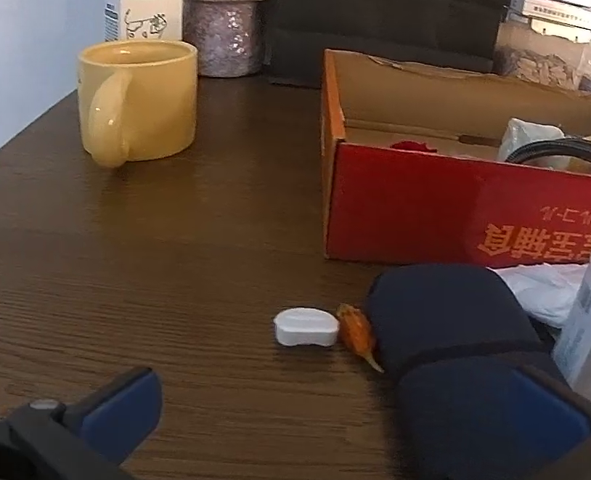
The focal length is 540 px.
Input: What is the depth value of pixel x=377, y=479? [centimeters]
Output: Pixel x=377, y=479 sits about 18.8 centimeters away.
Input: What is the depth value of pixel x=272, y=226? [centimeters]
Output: Pixel x=272, y=226 sits about 34.0 centimeters away.
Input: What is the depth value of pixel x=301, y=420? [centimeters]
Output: Pixel x=301, y=420 sits about 21.1 centimeters away.
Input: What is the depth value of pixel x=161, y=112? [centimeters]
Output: Pixel x=161, y=112 sits about 39.3 centimeters away.
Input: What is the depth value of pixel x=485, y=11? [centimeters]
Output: Pixel x=485, y=11 sits about 55.4 centimeters away.
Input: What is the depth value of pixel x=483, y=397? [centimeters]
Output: Pixel x=483, y=397 sits about 18.8 centimeters away.
